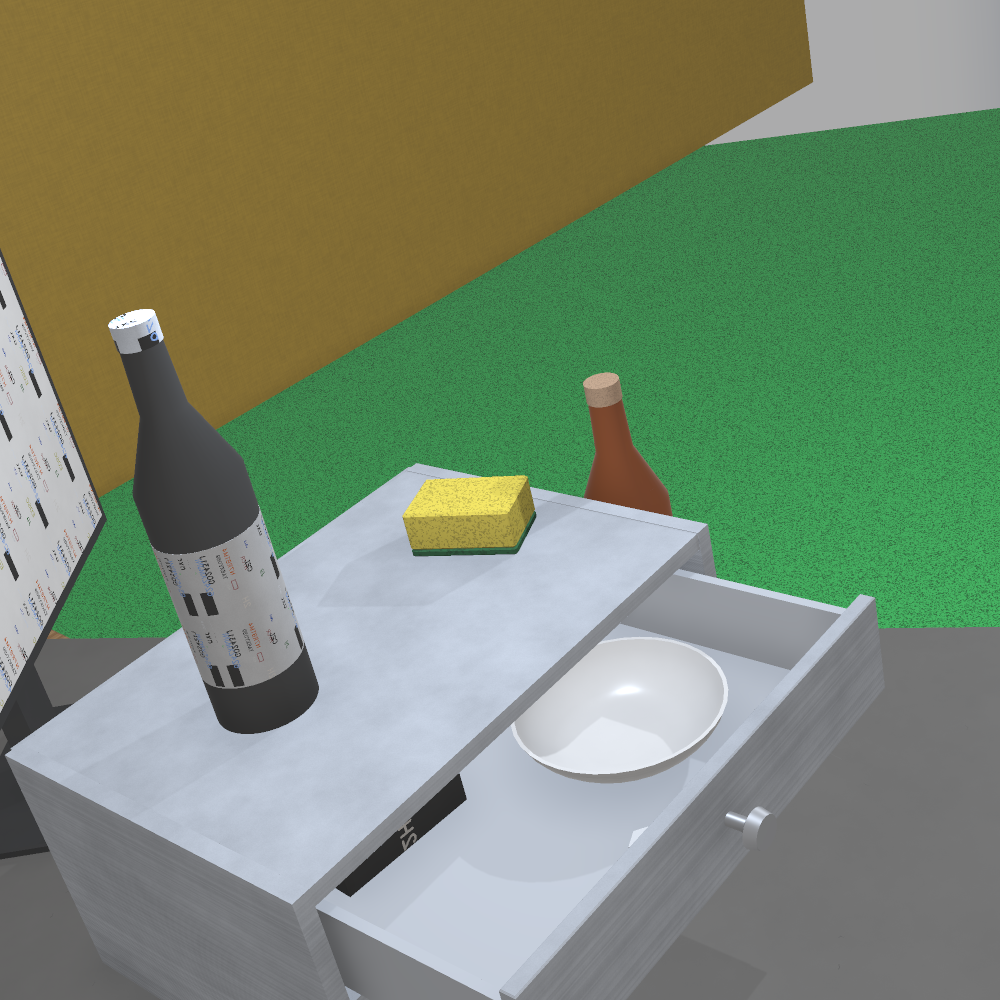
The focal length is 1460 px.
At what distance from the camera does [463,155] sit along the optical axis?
4.565 metres

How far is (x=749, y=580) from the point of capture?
2.849 m

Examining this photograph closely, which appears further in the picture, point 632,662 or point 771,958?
point 632,662

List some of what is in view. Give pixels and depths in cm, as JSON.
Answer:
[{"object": "bowl", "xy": [625, 711], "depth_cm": 110.7}, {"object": "sponge", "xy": [470, 516], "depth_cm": 115.4}]

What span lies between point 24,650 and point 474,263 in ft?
11.444

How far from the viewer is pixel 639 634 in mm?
1198

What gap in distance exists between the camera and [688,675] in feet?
3.615

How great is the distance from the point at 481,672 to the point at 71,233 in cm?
292.7

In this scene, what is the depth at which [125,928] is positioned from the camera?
42.73 inches

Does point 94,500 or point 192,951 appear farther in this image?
point 94,500

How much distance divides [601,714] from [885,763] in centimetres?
24.6

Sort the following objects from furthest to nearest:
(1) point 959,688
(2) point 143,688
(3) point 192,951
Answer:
(1) point 959,688, (2) point 143,688, (3) point 192,951

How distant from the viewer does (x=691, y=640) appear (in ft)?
3.841

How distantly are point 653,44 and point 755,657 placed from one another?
436.4 cm

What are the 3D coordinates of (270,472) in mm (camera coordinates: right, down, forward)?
(-590, -71, 3752)

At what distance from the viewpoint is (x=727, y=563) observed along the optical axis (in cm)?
291.9

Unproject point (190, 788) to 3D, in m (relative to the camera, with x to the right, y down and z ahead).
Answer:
(-0.208, 0.194, 0.983)

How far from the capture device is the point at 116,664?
5.126 feet
